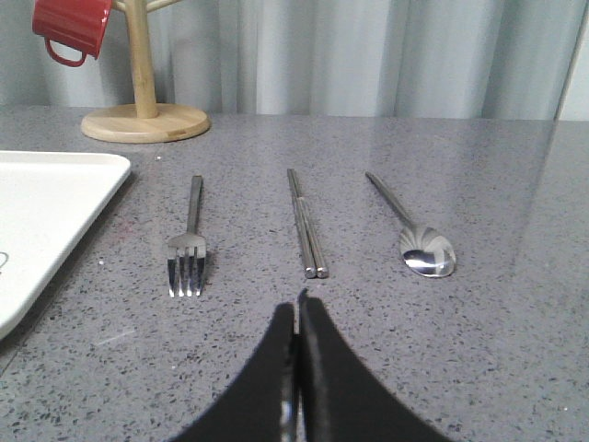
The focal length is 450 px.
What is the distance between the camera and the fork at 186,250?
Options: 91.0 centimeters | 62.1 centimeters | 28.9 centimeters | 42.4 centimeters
28.9 centimeters
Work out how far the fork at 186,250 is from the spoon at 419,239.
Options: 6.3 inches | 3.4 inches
6.3 inches
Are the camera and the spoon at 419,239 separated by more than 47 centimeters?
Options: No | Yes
No
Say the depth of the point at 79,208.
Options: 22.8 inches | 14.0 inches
14.0 inches
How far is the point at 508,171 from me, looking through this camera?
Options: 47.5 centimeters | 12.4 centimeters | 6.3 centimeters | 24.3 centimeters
47.5 centimeters
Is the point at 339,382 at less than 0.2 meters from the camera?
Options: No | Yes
Yes
